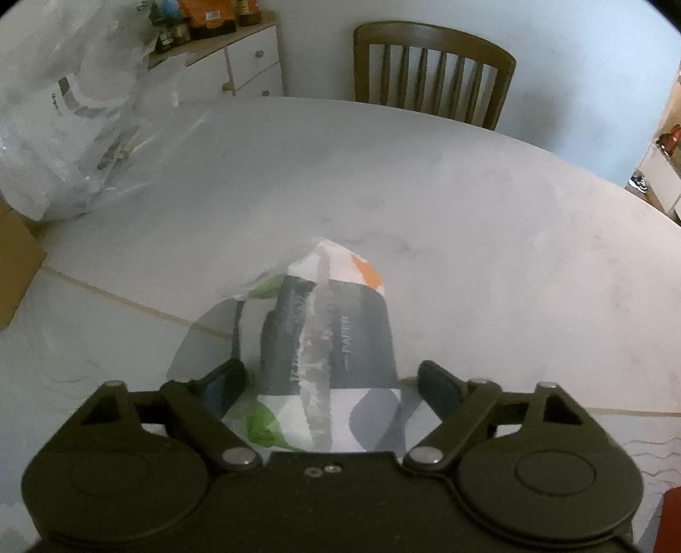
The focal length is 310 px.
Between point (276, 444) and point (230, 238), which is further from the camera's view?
point (230, 238)

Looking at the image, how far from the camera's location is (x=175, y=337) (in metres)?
0.176

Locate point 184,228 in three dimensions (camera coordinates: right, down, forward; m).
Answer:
(-0.116, -0.048, 0.225)

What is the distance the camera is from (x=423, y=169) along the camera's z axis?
0.255 metres

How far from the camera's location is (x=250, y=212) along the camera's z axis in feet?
0.755

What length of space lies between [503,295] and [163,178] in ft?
1.014

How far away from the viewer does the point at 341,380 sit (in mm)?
106

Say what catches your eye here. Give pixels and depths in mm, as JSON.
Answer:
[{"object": "tissue pack", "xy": [328, 353], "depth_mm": 108}]

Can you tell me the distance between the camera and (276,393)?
9.7 centimetres

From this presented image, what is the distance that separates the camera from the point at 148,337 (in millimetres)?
176

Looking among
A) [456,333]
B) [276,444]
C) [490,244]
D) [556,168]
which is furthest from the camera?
[556,168]

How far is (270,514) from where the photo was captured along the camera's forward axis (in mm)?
42

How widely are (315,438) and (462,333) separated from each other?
0.374ft

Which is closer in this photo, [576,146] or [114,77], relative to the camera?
[114,77]

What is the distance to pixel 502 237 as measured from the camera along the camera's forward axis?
0.213 m

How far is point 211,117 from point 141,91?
12.6cm

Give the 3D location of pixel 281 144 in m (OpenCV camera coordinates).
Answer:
(-0.050, -0.140, 0.280)

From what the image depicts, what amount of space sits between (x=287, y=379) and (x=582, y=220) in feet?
0.970
